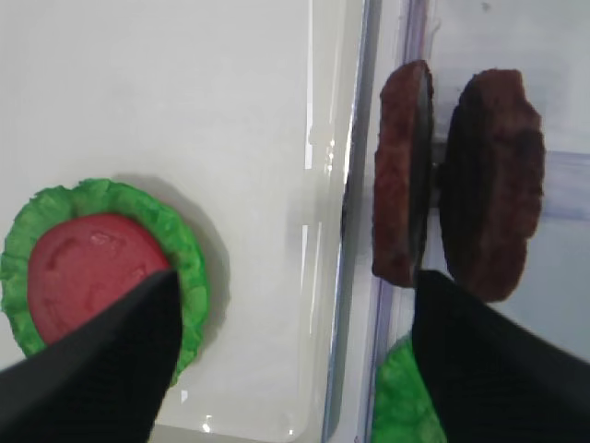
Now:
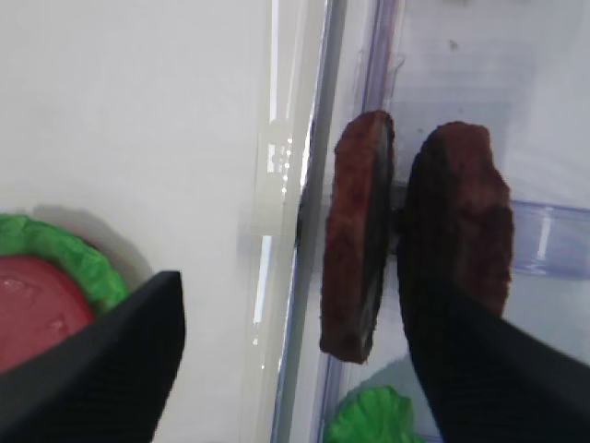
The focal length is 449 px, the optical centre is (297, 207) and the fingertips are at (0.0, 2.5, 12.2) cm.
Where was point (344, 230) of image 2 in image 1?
[391, 160]
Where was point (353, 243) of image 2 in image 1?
[400, 170]
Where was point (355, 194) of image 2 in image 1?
[400, 126]
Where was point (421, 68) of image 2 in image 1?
[457, 31]
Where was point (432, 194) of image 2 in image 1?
[470, 135]
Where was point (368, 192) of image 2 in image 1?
[411, 125]
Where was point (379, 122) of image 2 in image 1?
[419, 67]
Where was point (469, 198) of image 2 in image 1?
[503, 125]
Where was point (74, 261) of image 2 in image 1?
[151, 217]
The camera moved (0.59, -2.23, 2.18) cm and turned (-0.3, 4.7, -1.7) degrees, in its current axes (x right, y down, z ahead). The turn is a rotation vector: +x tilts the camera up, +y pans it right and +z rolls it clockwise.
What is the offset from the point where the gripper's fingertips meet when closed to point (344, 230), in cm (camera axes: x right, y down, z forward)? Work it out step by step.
Same point in image 1: (391, 160)
Lens distortion: small
Without the rotation = (391, 160) rotated by (0.3, -4.7, 1.7) degrees = (355, 161)
Parallax in y = 161 - 230 = -69 px
Pixels from centre = 161 - 207 = -46 px
Depth = (focal length · move down - pixels from centre · move ahead) / parallax = (449 · (-2.23) - (-46) · 2.18) / (-69) = (-1001.27 - (-100.28)) / (-69) = -900.99 / (-69) = 13.1 cm
Right of the camera = (x - centre x) · depth / focal length = (344 - 297) · 13.1 / 449 = 1.4 cm
Down from the camera = (y - centre y) · depth / focal length = (230 - 207) · 13.1 / 449 = 0.7 cm
From the fingertips = (right, down, depth) - fingertips = (1.4, 0.7, 13.1) - (0.0, 2.5, 12.2) = (1.4, -1.8, 0.9) cm
Between the fingers? maybe
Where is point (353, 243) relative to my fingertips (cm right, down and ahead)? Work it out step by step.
Same point in image 1: (400, 170)
Lens distortion: small
Without the rotation = (400, 170) rotated by (0.3, -4.7, 1.7) degrees = (363, 171)
Parallax in y = 171 - 243 = -72 px
Pixels from centre = 171 - 207 = -36 px
Depth = (focal length · move down - pixels from centre · move ahead) / parallax = (449 · (-2.23) - (-36) · 2.18) / (-72) = (-1001.27 - (-78.48)) / (-72) = -922.79 / (-72) = 12.8 cm
Right of the camera = (x - centre x) · depth / focal length = (353 - 297) · 12.8 / 449 = 1.6 cm
Down from the camera = (y - centre y) · depth / focal length = (243 - 207) · 12.8 / 449 = 1.0 cm
From the fingertips = (right, down, depth) - fingertips = (1.6, 1.0, 12.8) - (0.0, 2.5, 12.2) = (1.6, -1.5, 0.6) cm
Between the fingers? maybe
